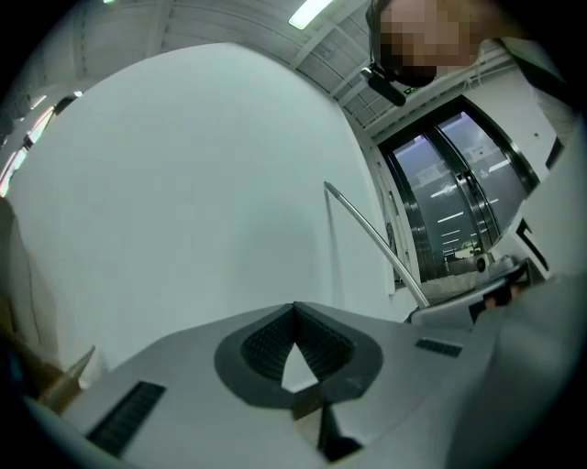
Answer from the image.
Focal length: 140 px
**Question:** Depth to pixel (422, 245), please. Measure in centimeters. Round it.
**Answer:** Estimated at 138cm.

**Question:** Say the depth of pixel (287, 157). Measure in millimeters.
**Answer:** The depth is 415mm.

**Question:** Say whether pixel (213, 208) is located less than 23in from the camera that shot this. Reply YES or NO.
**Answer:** YES

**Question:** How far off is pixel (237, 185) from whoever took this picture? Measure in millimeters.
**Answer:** The camera is 287mm from pixel (237, 185).

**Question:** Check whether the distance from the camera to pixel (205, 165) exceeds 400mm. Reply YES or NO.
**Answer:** NO

